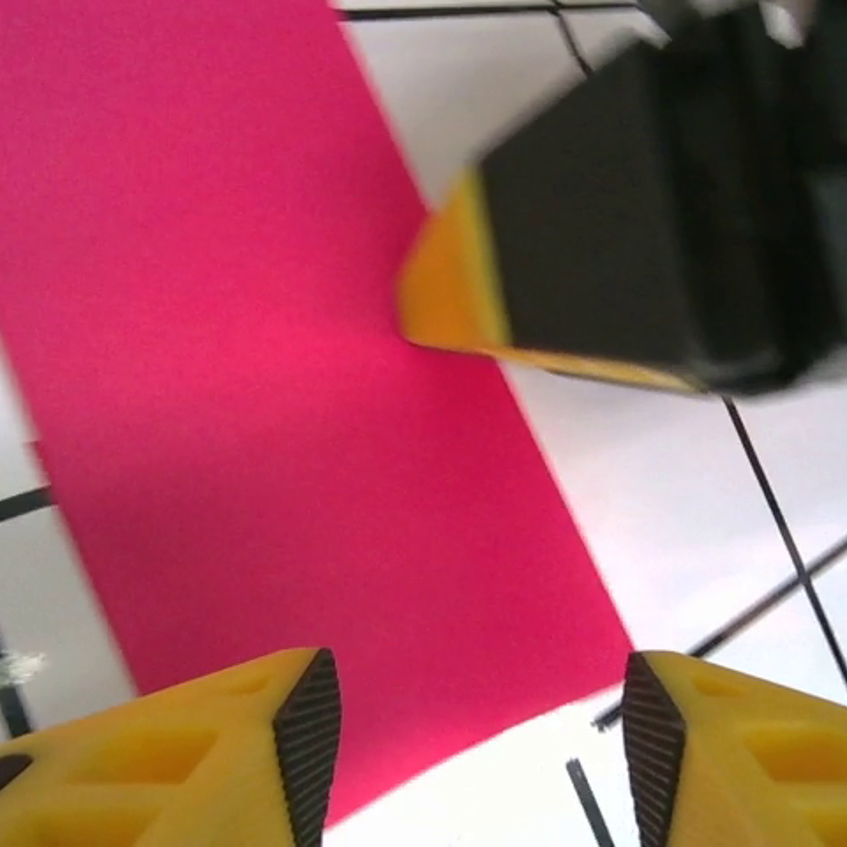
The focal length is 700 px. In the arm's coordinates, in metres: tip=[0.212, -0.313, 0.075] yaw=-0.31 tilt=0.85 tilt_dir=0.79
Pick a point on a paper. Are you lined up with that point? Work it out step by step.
Paper: pixel (263, 352)
Going straight down, the gripper lands at: (337, 657)
Gap right in the image: about -0.022 m
Gap up in the image: about 0.068 m
Image right, in the arm's axes = (cos(yaw), sin(yaw)) = (cos(-0.31), sin(-0.31)) = (0.952, -0.305)
Image up, in the arm's axes = (-sin(yaw), cos(yaw)) = (0.305, 0.952)
Move = gap right * image right + gap up * image up = -0.022 * (0.952, -0.305) + 0.068 * (0.305, 0.952) = (0.000, 0.071) m
Target = tip + move = (0.212, -0.313) + (0.000, 0.071) = (0.212, -0.242) m
Distance to move = sqrt(0.000^2 + 0.071^2) = 0.071 m
Lined up (within 0.02 m)? 0.071 >= 0.02, so no
